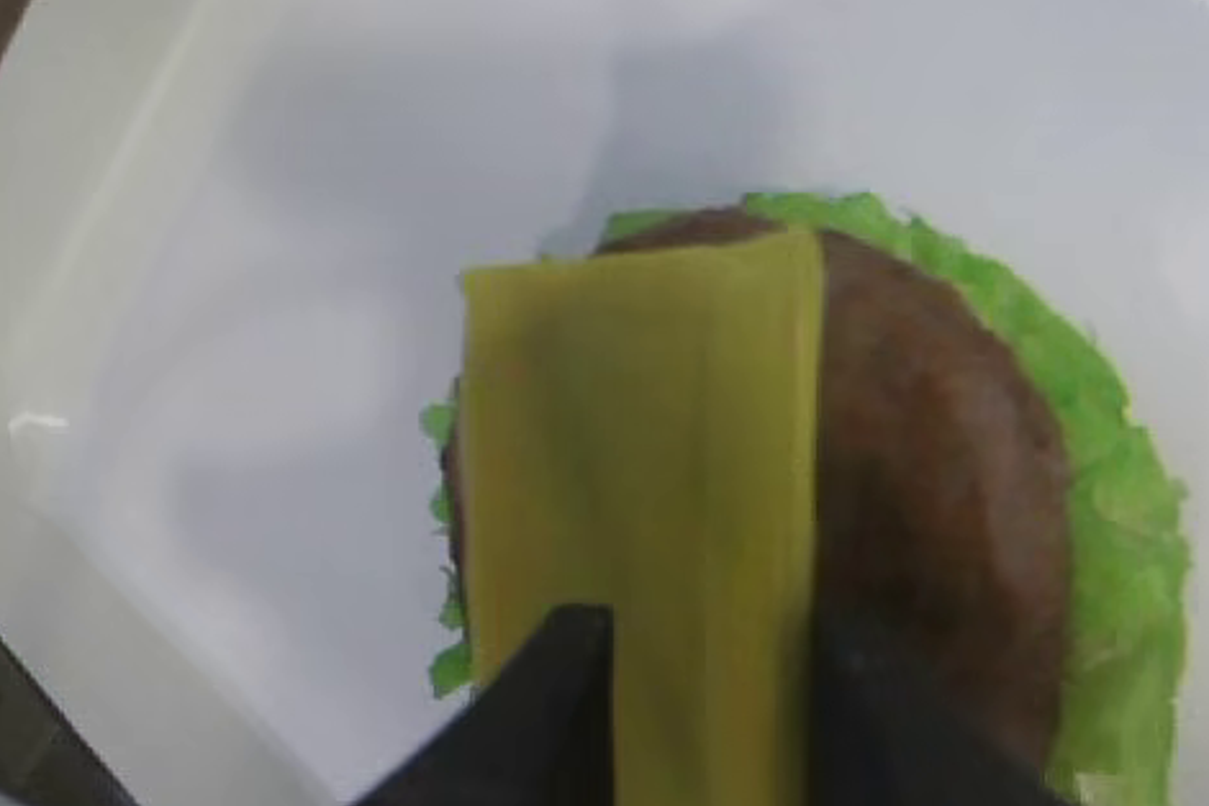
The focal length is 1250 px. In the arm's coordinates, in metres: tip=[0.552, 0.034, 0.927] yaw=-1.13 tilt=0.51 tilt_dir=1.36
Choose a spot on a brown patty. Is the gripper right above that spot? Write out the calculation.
Brown patty: at (938, 506)
Spot straight below the gripper: (737, 679)
Error right in the image ≈ 0.014 m
Error up in the image ≈ 0.015 m
Image right, in the arm's axes = (cos(yaw), sin(yaw)) = (cos(-1.13), sin(-1.13)) = (0.427, -0.904)
Image up, in the arm's axes = (-sin(yaw), cos(yaw)) = (0.904, 0.427)
Move = error right × image right + error up × image up = 0.014 × (0.427, -0.904) + 0.015 × (0.904, 0.427) = (0.020, -0.006) m
Goal = tip + move = (0.552, 0.034) + (0.020, -0.006) = (0.572, 0.028) m
Distance to move = √(0.020² + (-0.006)²) = 0.021 m
Lined up (within 0.02 m)? 0.021 ≥ 0.02, so no
